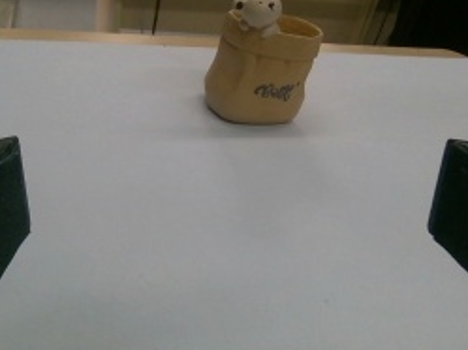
Teleop here, how wide is the cup at (262, 70) so I can set the jaws? Answer: Close to 0.07 metres.
Quick one: depth of the cup at (262, 70)? Answer: Its depth is about 0.31 metres.
